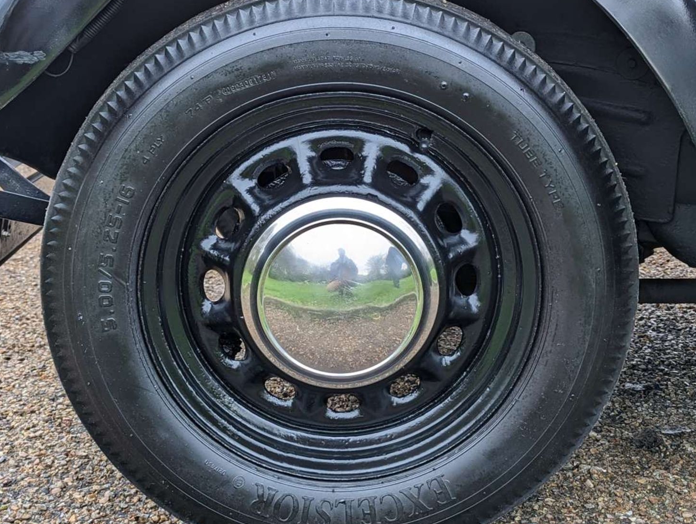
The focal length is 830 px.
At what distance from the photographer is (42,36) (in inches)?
62.6

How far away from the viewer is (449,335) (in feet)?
9.10

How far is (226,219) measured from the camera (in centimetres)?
197

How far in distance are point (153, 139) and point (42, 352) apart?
4.92 ft

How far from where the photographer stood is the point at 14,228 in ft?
7.38

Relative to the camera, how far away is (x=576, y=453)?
215cm

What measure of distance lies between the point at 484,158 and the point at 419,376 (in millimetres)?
489

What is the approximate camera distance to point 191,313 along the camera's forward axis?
1.73 metres

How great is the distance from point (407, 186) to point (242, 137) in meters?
0.35

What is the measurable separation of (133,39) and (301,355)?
30.2 inches

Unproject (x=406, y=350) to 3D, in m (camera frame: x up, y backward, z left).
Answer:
(-0.18, -1.69, -0.12)

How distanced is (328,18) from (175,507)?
1019mm

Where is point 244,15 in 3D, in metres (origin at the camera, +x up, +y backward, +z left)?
(0.47, -1.58, 0.20)

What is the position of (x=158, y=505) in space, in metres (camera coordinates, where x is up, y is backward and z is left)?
(-0.50, -1.71, 0.39)

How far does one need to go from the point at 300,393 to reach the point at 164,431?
29 cm

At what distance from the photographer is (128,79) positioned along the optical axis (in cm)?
158

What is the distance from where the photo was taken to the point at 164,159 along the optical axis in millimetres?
1605

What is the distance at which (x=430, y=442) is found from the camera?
1724 millimetres

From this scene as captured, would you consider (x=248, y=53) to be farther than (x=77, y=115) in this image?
No
